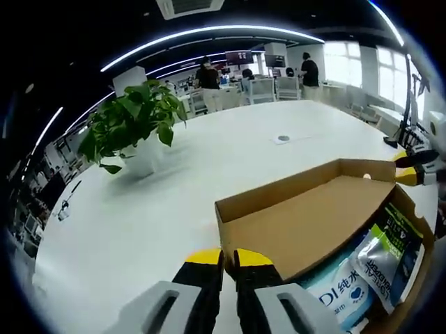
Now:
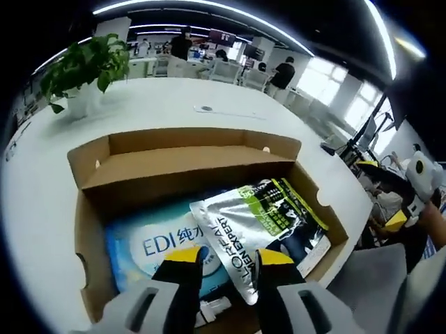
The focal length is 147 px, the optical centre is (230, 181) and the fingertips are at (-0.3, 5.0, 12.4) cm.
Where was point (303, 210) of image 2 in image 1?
[407, 227]
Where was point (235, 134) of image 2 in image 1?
[334, 166]
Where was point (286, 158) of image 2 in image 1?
[389, 183]
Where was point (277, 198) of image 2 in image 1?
[393, 225]
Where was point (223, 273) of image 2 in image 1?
[368, 302]
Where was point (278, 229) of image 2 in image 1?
[399, 252]
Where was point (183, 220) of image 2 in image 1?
[339, 274]
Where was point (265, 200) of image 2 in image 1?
[387, 230]
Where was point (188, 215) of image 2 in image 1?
[342, 268]
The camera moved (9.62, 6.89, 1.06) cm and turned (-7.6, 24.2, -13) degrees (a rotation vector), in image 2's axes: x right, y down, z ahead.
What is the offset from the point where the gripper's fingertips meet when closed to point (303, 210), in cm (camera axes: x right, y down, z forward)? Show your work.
Same point in image 1: (407, 227)
Lens distortion: too large to triangulate
Estimated depth ≈ 19.1 cm
Right of the camera ≈ 10.6 cm
Down from the camera ≈ 4.2 cm
Offset = (right, down, depth) − fingertips = (10.6, 4.2, 19.1) − (-0.3, 5.0, 12.4) = (10.9, -0.8, 6.7) cm
Between the fingers? no
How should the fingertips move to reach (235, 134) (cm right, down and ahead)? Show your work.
Same point in image 1: (334, 166)
Lens distortion: too large to triangulate
Estimated depth ≈ 32.3 cm
Right of the camera ≈ 1.3 cm
Down from the camera ≈ -10.7 cm
Offset = (right, down, depth) − fingertips = (1.3, -10.7, 32.3) − (-0.3, 5.0, 12.4) = (1.6, -15.7, 19.9) cm
Between the fingers? no
